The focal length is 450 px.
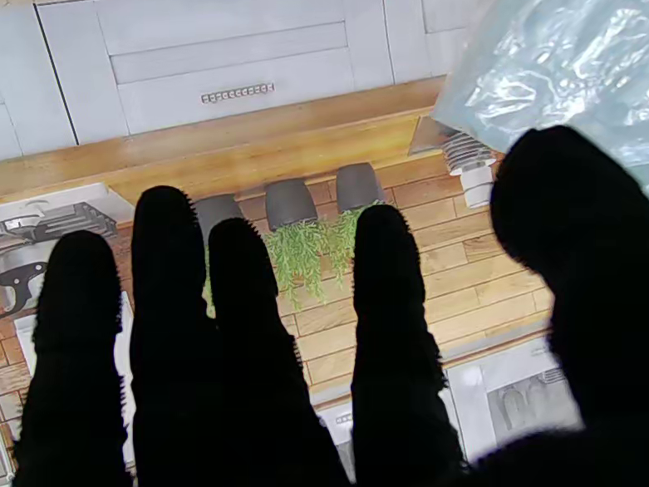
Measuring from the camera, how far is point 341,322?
53.2cm

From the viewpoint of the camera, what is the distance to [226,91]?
471 mm

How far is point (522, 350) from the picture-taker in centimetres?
62.0

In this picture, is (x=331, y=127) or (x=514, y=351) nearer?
(x=331, y=127)

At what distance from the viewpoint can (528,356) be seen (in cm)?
62.4

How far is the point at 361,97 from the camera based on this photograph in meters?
0.523

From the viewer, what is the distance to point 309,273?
1.700 ft

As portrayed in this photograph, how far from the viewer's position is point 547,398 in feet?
2.087

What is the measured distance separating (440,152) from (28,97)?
0.447m

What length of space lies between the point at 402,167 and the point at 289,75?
0.169 metres

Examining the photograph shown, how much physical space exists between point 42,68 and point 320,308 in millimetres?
375

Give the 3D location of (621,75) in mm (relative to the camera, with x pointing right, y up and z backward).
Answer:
(136, 78, -222)

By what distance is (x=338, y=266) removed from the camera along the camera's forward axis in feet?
1.731

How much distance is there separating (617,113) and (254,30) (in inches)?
13.95

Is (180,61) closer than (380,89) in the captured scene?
Yes

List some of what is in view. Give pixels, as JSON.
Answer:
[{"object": "film", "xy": [642, 56]}]

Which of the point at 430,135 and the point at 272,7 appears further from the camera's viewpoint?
the point at 430,135

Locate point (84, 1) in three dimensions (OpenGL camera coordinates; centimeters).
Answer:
(-21.8, 22.0, -38.3)
